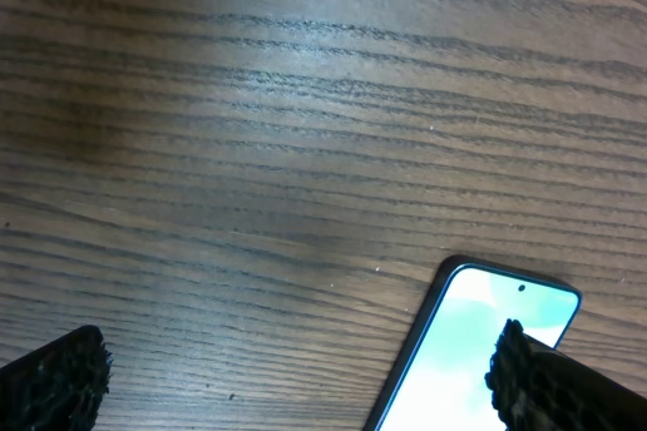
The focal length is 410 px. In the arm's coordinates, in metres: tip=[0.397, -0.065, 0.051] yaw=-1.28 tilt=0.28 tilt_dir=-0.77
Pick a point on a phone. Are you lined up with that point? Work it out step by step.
Phone: at (435, 397)
Going straight down, the gripper lands at: (264, 250)
Gap right in the image ≈ 0.077 m
Gap up in the image ≈ -0.081 m
Image right, in the arm's axes = (cos(yaw), sin(yaw)) = (cos(-1.28), sin(-1.28)) = (0.287, -0.958)
Image up, in the arm's axes = (-sin(yaw), cos(yaw)) = (0.958, 0.287)
Move = gap right × image right + gap up × image up = 0.077 × (0.287, -0.958) + (-0.081) × (0.958, 0.287) = (-0.055, -0.097) m
Target = tip + move = (0.397, -0.065) + (-0.055, -0.097) = (0.342, -0.162) m
Distance to move = √((-0.055)² + (-0.097)²) = 0.112 m
Lined up (within 0.02 m)? 0.112 ≥ 0.02, so no
